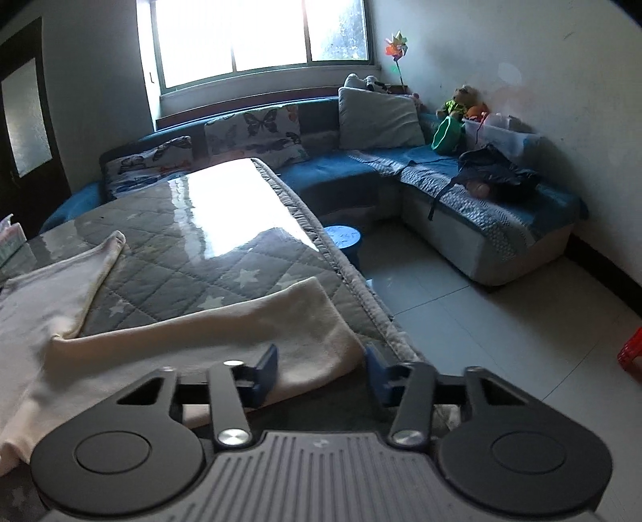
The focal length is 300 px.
Tell me how far it is between point [468, 77] and the spot at [241, 333]. Use meters.
Between point [468, 77] and the spot at [241, 333], the distance is 2.18 metres.
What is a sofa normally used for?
It is normally used for sitting or lounging on.
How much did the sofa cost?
I can't tell the sofa's price from a photo.
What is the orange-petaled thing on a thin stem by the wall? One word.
Flower
The spot at [241, 333] or point [241, 135], farther from camera?
Of the spot at [241, 333] and point [241, 135], the one sitting further away is point [241, 135].
Depth reading at point [468, 77]? Use meters.
Point [468, 77] is at a depth of 1.49 metres.
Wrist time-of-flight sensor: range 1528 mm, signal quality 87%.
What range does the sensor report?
1528 mm
